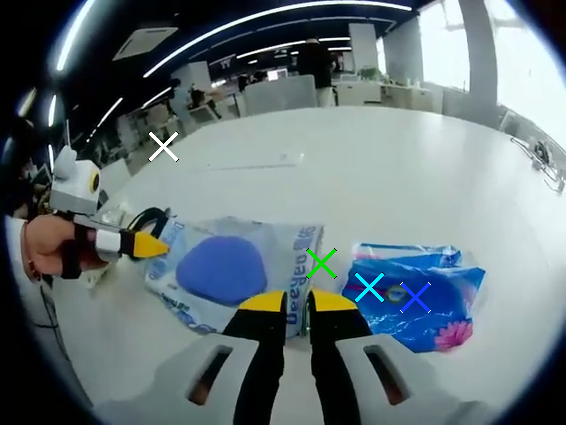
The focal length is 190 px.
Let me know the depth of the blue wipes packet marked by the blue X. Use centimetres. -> 11.4 cm
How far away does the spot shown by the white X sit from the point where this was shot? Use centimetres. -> 376.7 cm
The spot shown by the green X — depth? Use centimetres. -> 17.9 cm
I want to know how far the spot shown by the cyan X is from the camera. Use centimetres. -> 12.5 cm
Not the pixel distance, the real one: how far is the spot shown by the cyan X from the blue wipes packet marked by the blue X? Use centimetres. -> 4.3 cm
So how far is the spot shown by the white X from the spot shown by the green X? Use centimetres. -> 515.1 cm
